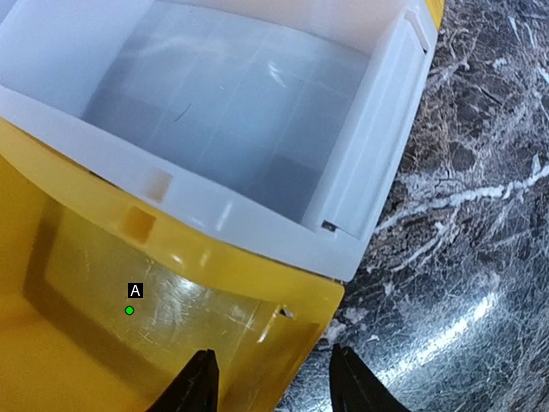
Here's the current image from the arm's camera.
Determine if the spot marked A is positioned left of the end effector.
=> yes
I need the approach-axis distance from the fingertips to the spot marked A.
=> 40 millimetres
